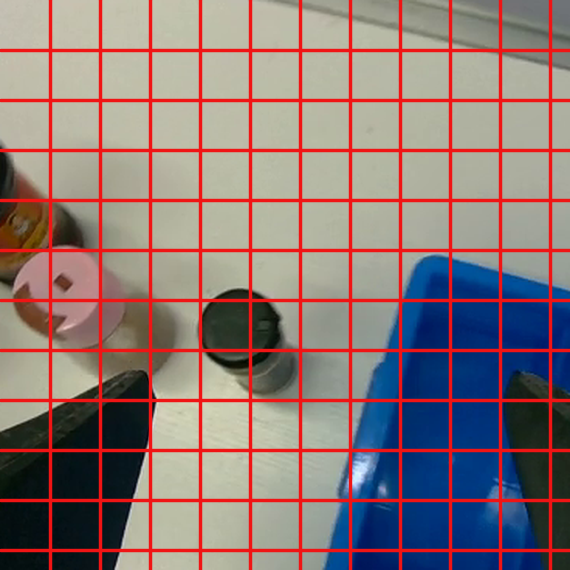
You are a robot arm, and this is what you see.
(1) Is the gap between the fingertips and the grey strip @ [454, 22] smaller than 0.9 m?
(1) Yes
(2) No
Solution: 1
